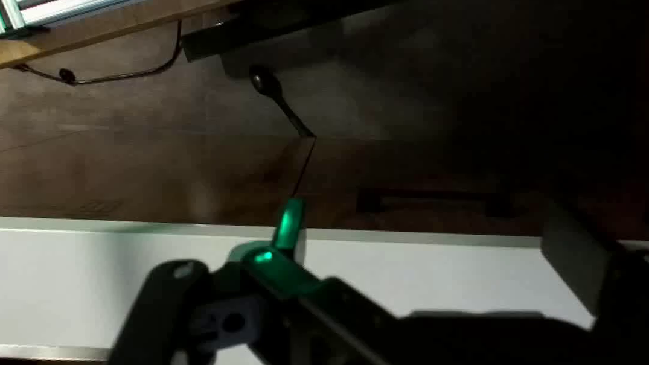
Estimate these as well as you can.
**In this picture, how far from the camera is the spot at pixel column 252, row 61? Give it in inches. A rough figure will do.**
54 inches

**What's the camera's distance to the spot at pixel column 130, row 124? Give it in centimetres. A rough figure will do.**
145 centimetres

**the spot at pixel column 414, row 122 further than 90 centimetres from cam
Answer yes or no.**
yes

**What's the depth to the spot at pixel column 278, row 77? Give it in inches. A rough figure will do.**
54 inches

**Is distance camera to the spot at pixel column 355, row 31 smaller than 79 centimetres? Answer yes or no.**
no

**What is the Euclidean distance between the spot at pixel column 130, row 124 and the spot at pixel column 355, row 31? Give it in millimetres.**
781 millimetres

